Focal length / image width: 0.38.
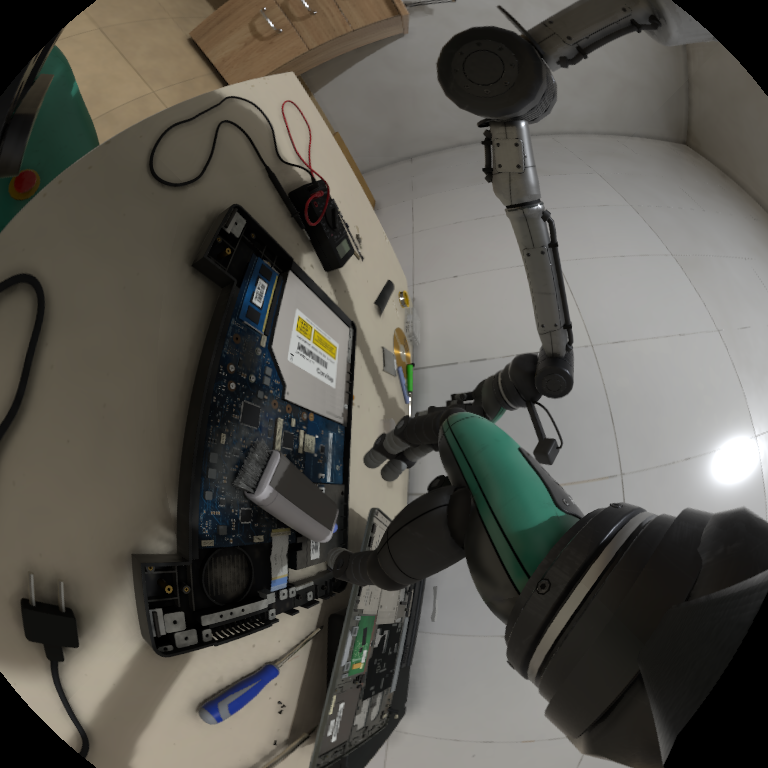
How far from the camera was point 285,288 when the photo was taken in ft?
0.873

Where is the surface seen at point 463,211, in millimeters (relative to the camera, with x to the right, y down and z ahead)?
(307, -666, 951)

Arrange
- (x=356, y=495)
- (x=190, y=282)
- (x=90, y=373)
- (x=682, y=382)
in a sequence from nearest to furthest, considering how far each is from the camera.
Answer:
1. (x=90, y=373)
2. (x=190, y=282)
3. (x=356, y=495)
4. (x=682, y=382)

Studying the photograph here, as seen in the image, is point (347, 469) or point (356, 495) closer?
point (347, 469)

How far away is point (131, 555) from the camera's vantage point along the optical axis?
10.4 centimetres

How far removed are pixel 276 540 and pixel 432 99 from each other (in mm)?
1963

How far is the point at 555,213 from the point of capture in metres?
0.776

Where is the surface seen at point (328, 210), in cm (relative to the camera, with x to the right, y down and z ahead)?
(-7.5, -23.3, 33.6)

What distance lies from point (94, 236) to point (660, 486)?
2.737 feet

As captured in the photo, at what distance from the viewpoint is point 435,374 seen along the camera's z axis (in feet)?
2.247

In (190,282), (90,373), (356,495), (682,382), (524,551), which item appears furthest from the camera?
(682,382)

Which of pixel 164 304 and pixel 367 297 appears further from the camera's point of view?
pixel 367 297

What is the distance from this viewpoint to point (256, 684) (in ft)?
0.428

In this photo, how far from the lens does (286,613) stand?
196 mm

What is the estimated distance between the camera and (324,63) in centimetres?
84.6

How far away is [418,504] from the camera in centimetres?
9.7

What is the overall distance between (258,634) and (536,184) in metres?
0.481

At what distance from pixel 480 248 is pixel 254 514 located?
3.028ft

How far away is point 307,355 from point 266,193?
0.198 m

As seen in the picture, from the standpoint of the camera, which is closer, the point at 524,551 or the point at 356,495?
the point at 524,551

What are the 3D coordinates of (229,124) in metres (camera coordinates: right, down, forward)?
(-0.170, -0.286, 0.193)

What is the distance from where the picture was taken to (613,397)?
0.484 meters

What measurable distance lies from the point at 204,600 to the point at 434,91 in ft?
6.641
